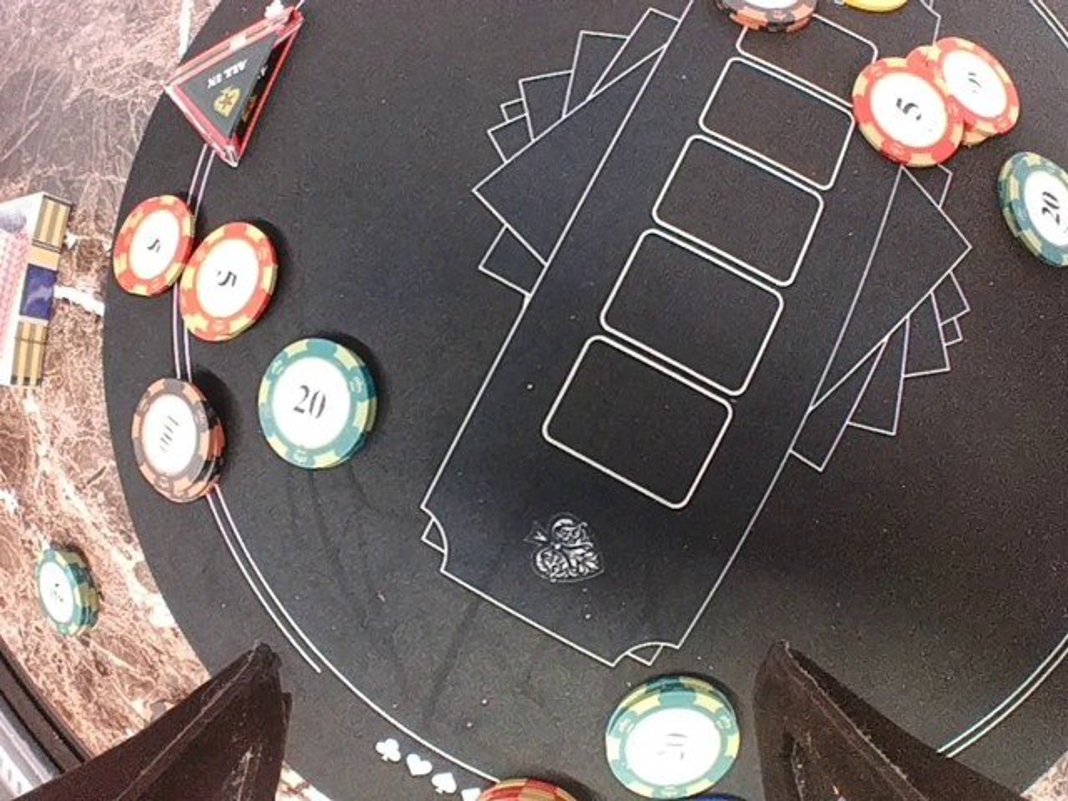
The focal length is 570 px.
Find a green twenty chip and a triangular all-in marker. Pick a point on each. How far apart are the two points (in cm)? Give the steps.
Green twenty chip: pixel (319, 403), depth: about 16.6 cm
Triangular all-in marker: pixel (242, 85), depth: about 18.0 cm
Gap in the image plane: about 13.0 cm
Depth gap = 18.0 - 16.6 = 1.4 cm
Straight-line distance = sqrt(gap in the image plane^2 + depth gap^2) = sqrt(13.0^2 + 1.4^2) = 13.1 cm
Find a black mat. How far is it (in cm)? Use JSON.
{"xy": [419, 100], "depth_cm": 17.3}
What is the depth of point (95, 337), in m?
0.197
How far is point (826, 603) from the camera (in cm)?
14.4
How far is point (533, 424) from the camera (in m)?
0.162
